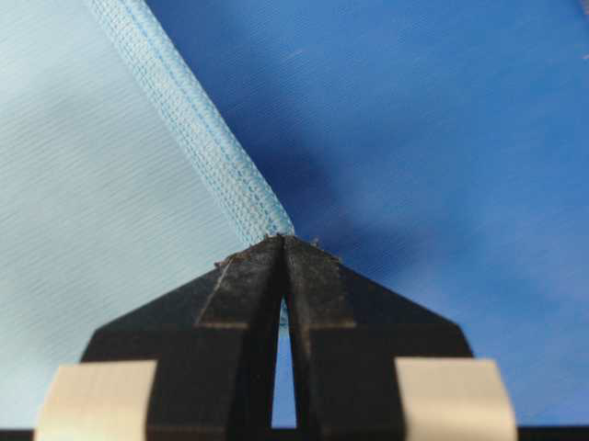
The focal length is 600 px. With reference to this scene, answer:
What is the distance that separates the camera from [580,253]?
0.646 feet

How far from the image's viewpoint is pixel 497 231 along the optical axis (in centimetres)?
19.5

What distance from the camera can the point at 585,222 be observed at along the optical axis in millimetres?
197

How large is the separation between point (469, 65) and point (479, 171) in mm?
35

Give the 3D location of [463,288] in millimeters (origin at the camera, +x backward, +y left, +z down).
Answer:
(-193, -56, 19)

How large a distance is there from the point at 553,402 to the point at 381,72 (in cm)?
12.2

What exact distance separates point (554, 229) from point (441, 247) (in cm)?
3.9

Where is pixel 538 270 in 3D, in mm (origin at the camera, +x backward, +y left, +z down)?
(-196, -81, 14)

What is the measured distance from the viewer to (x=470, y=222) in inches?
7.63

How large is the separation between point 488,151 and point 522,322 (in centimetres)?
5.7

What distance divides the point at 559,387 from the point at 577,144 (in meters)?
0.08

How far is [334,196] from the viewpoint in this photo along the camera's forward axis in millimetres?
191

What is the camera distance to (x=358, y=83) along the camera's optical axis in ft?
0.63

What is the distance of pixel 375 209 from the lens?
0.629 feet

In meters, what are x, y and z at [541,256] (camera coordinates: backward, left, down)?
(-0.196, -0.082, 0.009)

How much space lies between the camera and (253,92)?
0.619 feet

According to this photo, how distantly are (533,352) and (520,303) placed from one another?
0.02 metres

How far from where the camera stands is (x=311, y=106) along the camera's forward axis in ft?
0.62
